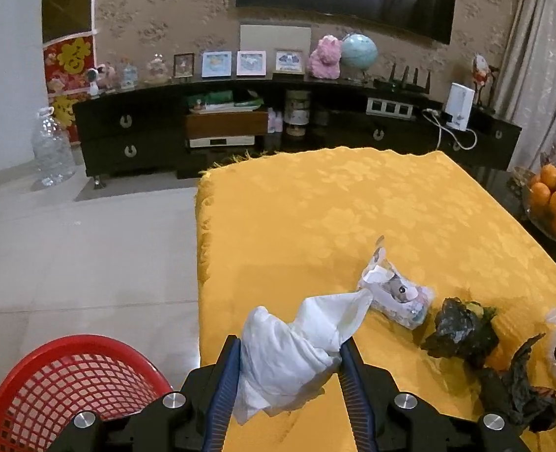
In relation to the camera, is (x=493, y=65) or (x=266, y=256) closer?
(x=266, y=256)

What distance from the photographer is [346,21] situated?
1.401 m

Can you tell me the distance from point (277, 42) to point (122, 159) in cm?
98.1

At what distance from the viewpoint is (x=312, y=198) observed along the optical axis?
437mm

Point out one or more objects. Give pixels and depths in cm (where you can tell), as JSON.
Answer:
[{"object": "yellow tablecloth", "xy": [336, 199], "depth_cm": 44.1}, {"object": "dark TV cabinet", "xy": [130, 135], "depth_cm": 116.8}, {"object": "large water bottle", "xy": [51, 150]}, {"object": "red mesh basket", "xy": [61, 396]}, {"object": "crumpled white tissue", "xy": [287, 372], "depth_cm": 9.9}]

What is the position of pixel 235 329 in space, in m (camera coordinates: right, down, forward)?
(-0.037, 0.088, 0.249)

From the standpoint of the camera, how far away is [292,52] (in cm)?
118.7

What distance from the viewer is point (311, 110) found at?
1421mm

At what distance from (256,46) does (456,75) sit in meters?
1.326

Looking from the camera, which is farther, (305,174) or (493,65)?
(493,65)

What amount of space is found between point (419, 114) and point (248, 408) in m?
1.562

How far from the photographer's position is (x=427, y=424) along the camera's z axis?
0.058m

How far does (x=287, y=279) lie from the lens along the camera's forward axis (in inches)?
11.91

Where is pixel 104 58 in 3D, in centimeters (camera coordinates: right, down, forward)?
(-93.2, -95.1, 128.2)

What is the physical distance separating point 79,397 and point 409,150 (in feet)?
5.004

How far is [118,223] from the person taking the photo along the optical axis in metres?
1.046

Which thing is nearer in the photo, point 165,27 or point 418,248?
point 418,248

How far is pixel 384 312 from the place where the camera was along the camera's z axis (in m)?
0.259
